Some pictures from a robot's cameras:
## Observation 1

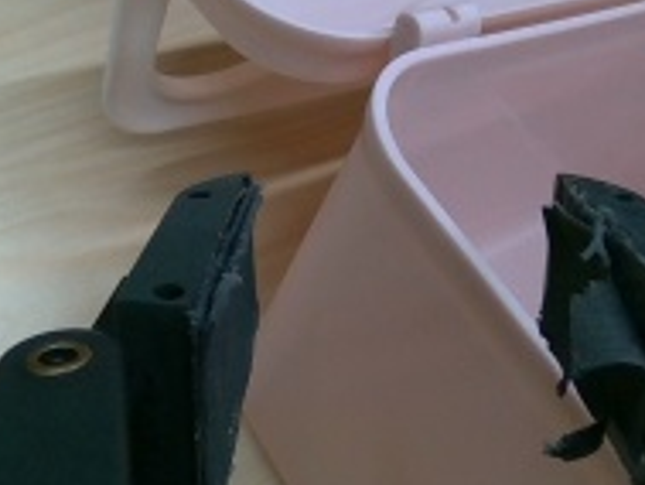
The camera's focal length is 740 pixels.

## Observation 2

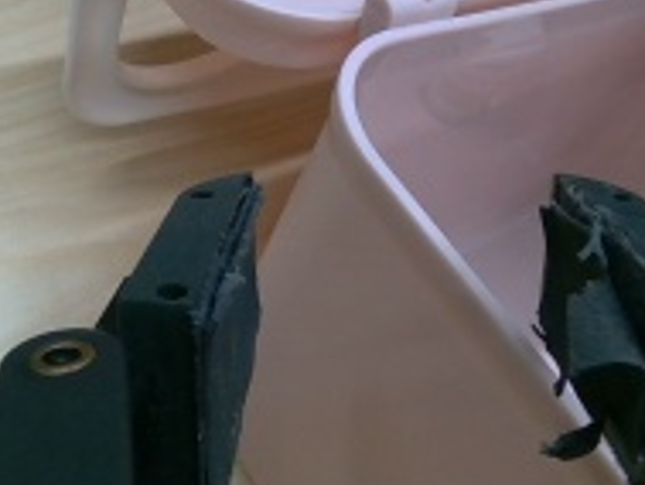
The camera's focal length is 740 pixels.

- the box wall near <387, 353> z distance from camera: 5.5 inches.
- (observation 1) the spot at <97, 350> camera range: 2.9 inches.
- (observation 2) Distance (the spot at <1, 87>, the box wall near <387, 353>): 7.5 inches.
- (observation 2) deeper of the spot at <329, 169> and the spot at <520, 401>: The spot at <329, 169>.
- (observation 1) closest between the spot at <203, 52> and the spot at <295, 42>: The spot at <295, 42>.
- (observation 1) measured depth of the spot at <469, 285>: 5.0 inches.
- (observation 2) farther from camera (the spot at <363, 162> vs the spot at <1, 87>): The spot at <1, 87>.
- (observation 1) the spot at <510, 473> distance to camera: 5.4 inches.
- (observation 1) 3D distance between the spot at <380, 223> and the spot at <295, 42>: 1.8 inches.
